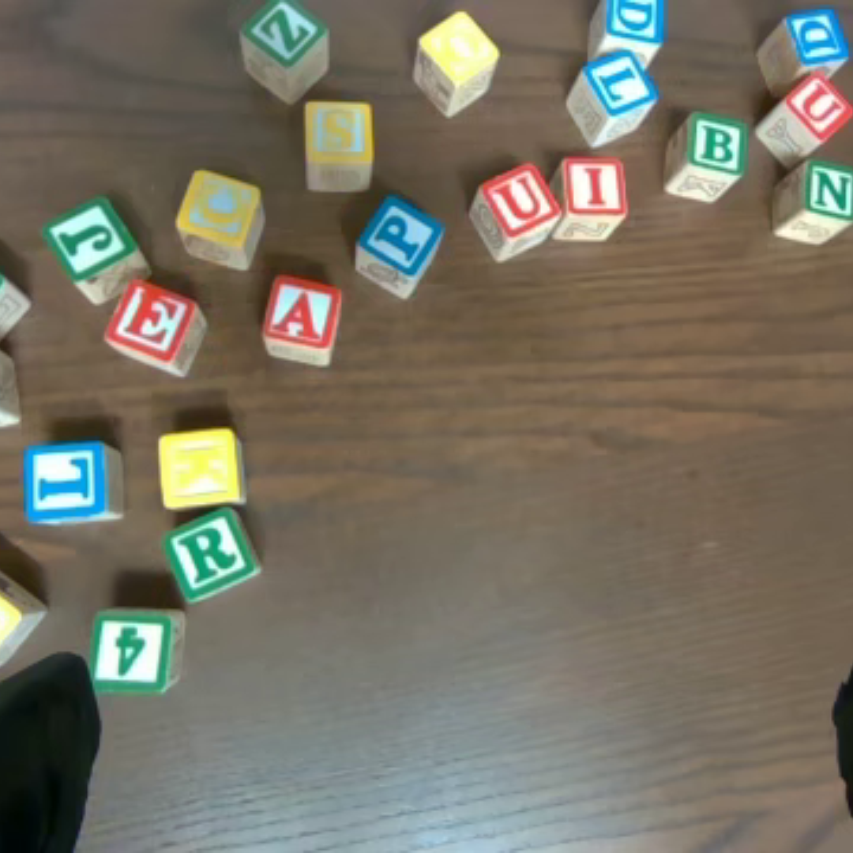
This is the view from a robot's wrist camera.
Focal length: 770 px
Prompt: If a horizontal line sweeps up the photo from its bottom edge, which would it touch first, the yellow cube at pixel (200, 453) or the green-framed cube at pixel (88, 238)?
Response: the yellow cube

Prompt: With 12 o'clock as straight ahead, which is closer to the direction of the yellow-faced cube at pixel (221, 216) for a viewer at the camera looking where it looks: 3 o'clock or 9 o'clock?
Response: 9 o'clock

Prompt: To look directly at the green-framed cube at pixel (88, 238), should a person facing the camera head-on turn left or right?
Response: right

Prompt: With a horizontal ruler's zero at the left edge of the photo, which has the smaller reading, the yellow-faced cube at pixel (221, 216) or the green-framed cube at pixel (88, 238)?
Response: the green-framed cube

